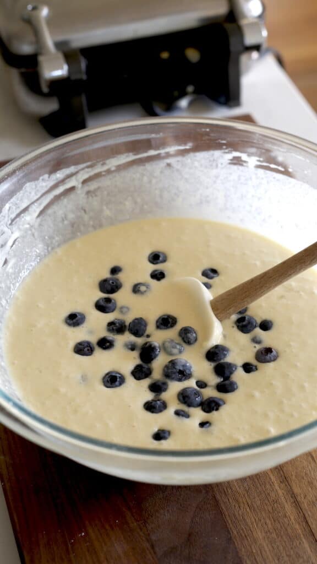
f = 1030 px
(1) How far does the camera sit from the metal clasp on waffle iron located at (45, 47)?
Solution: 41.2 inches
